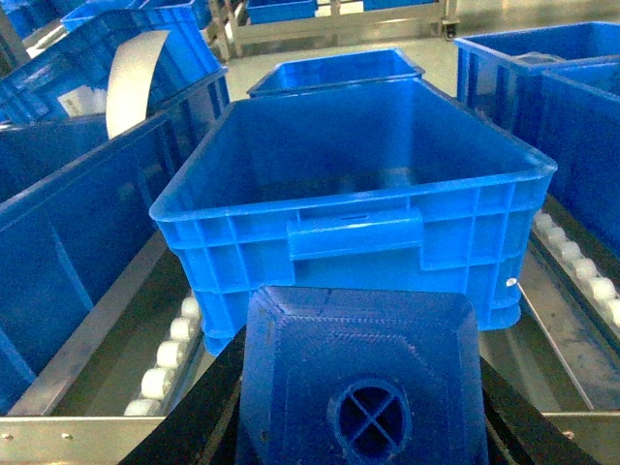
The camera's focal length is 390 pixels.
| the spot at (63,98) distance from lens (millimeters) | 710 |
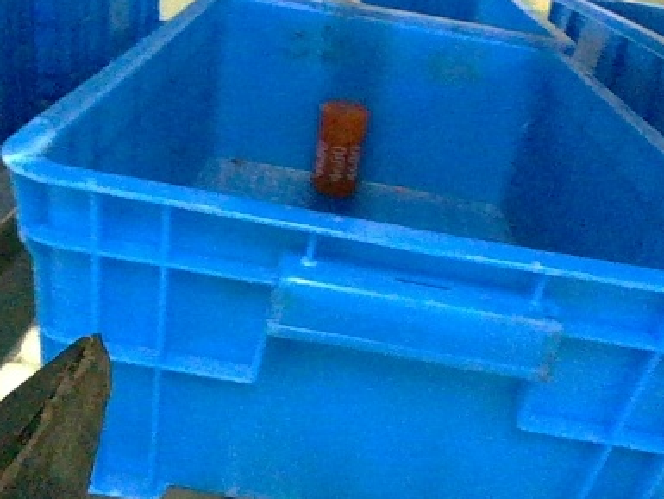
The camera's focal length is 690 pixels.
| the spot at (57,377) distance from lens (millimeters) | 87 |
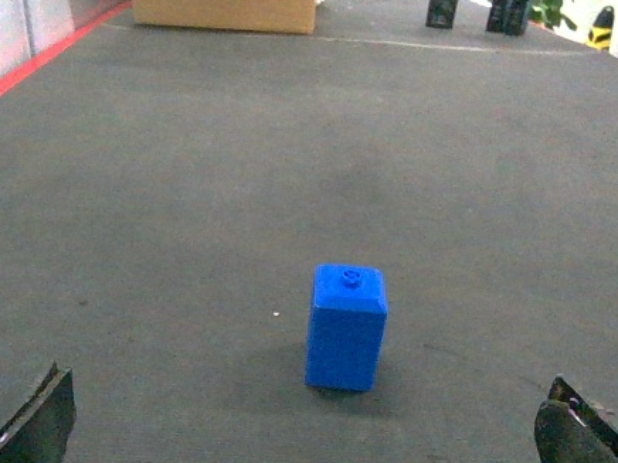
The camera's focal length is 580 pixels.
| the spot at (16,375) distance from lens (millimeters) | 361 |
